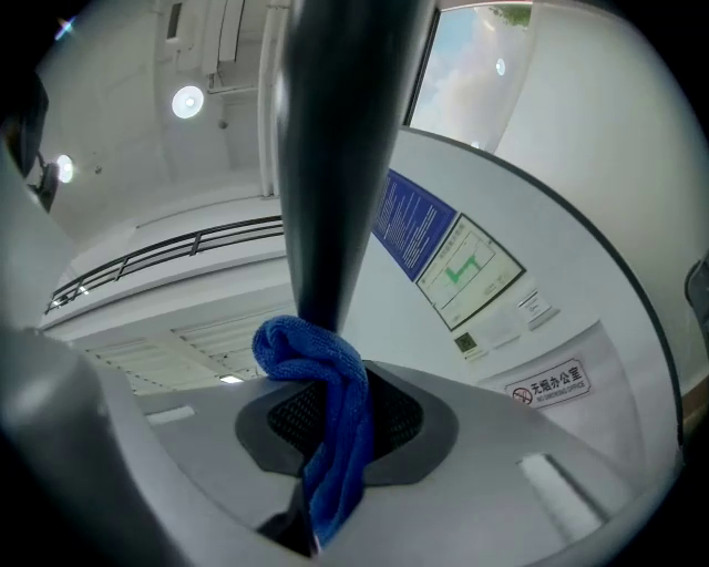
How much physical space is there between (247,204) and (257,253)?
6.247 feet

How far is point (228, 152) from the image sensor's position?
192.0cm

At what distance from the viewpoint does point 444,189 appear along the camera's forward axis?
15.68 inches

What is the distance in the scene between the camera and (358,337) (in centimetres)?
134.9

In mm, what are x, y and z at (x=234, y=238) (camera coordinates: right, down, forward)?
(-1401, -501, 1683)

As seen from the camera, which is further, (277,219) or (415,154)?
(277,219)

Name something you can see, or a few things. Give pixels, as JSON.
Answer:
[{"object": "thick black pole", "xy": [334, 166]}, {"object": "cloth", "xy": [347, 430]}]

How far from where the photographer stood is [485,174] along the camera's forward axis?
0.29 m

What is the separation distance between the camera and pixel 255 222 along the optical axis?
1923 mm

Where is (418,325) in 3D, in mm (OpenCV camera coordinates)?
(253, 173, 630)

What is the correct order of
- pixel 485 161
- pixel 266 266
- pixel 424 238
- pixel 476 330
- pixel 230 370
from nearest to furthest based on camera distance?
1. pixel 485 161
2. pixel 476 330
3. pixel 424 238
4. pixel 266 266
5. pixel 230 370

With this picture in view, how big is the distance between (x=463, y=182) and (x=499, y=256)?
0.20 m

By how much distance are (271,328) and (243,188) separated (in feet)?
11.45

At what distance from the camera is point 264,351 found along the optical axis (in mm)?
79

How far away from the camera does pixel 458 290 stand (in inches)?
17.23

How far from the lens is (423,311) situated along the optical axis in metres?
0.59

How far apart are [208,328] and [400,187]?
7.117ft

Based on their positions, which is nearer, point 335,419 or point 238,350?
point 335,419
